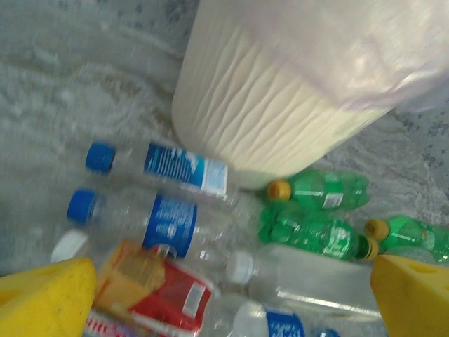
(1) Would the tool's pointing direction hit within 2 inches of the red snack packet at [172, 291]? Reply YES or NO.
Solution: NO.
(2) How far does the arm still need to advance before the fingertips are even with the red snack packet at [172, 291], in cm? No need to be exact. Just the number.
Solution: 8
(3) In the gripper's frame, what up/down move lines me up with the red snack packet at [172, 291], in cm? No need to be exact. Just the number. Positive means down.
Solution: 11
